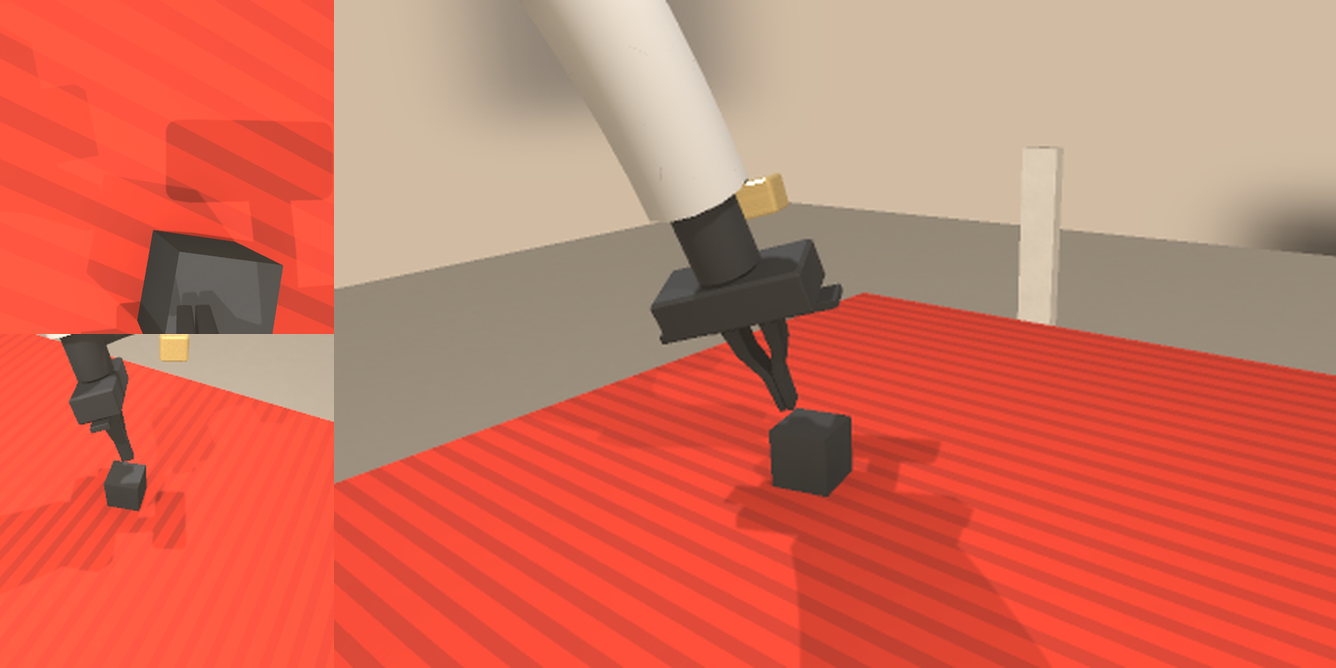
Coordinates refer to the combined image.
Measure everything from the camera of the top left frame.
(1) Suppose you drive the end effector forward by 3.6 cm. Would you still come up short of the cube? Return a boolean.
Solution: false
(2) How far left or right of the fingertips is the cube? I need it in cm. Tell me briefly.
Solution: 0.7 cm right.
